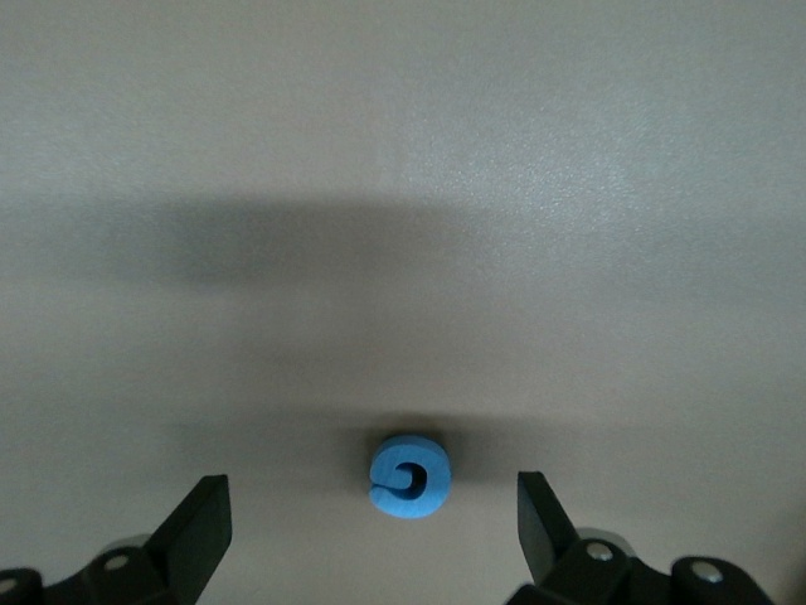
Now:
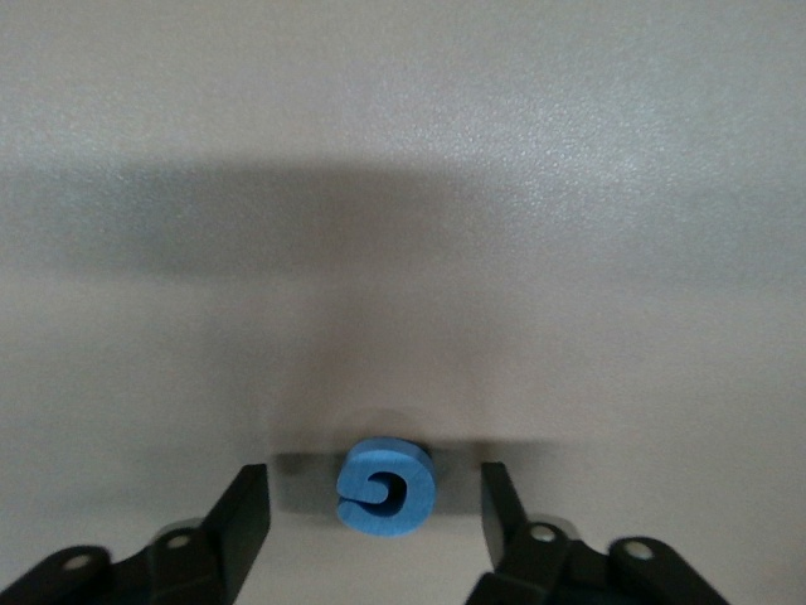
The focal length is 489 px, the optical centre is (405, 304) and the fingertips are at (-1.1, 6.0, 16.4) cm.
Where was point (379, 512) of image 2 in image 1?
[404, 496]
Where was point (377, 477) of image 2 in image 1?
[402, 466]
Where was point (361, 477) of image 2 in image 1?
[390, 467]
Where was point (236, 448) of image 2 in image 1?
[260, 429]
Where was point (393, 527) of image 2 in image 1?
[415, 509]
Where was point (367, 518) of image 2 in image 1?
[393, 501]
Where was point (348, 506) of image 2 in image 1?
[378, 491]
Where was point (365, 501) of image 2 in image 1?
[393, 486]
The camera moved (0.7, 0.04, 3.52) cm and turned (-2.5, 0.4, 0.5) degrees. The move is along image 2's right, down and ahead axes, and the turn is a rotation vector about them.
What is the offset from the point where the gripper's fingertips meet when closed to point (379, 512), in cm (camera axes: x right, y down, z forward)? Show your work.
Same point in image 1: (404, 496)
Lens distortion: small
Corrected for the turn = (404, 496) rotated by (2.5, -0.4, -0.5) degrees = (402, 472)
Parallax in y = 472 − 512 = -40 px
Pixels from centre = 472 − 304 = 168 px
Depth = (focal length × move down − pixels from centre × move ahead) ÷ parallax = (489 × 0.04 − 168 × 3.52) ÷ (-40) = (19.56 − 591.36) ÷ (-40) = -571.8 ÷ (-40) = 14.3 cm
Right of the camera = (x − centre x) × depth ÷ focal length = (379 − 405) × 14.3 ÷ 489 = -0.8 cm
Down from the camera = (y − centre y) × depth ÷ focal length = (512 − 304) × 14.3 ÷ 489 = 6.1 cm
From the fingertips = (right, down, depth) − fingertips = (-0.8, 6.1, 14.3) − (-1.1, 6.0, 16.4) = (0.3, 0.1, -2.1) cm
Between the fingers? yes
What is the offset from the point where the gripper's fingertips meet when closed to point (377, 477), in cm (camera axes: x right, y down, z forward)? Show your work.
Same point in image 1: (402, 466)
Lens distortion: small
Corrected for the turn = (402, 466) rotated by (2.5, -0.4, -0.5) degrees = (400, 443)
Parallax in y = 443 − 477 = -34 px
Pixels from centre = 443 − 304 = 139 px
Depth = (focal length × move down − pixels from centre × move ahead) ÷ parallax = (489 × 0.04 − 139 × 3.52) ÷ (-34) = (19.56 − 489.28) ÷ (-34) = -469.72 ÷ (-34) = 13.8 cm
Right of the camera = (x − centre x) × depth ÷ focal length = (377 − 405) × 13.8 ÷ 489 = -0.8 cm
Down from the camera = (y − centre y) × depth ÷ focal length = (477 − 304) × 13.8 ÷ 489 = 4.9 cm
From the fingertips = (right, down, depth) − fingertips = (-0.8, 4.9, 13.8) − (-1.1, 6.0, 16.4) = (0.3, -1.1, -2.6) cm
Between the fingers? maybe
